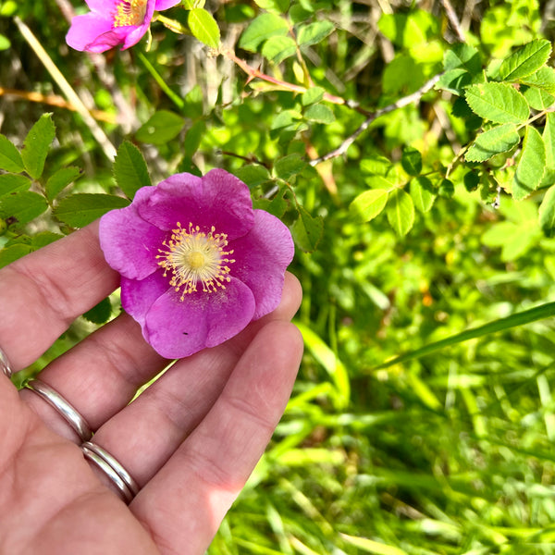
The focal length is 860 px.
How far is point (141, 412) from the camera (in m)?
0.239
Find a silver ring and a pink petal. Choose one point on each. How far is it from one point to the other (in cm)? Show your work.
Silver ring: pixel (61, 408), depth ≈ 24.0 cm
Pink petal: pixel (201, 203), depth ≈ 23.0 cm
Difference in the image plane ≈ 6.9 cm
Depth difference = 24.0 − 23.0 = 1.0 cm
Straight-line distance = √(difference in the image plane² + depth difference²) = √(6.9² + 1.0²) = 7.0 cm
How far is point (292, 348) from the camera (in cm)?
22.5
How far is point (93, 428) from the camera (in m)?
0.247
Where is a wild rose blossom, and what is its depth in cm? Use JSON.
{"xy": [196, 260], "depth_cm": 24.4}
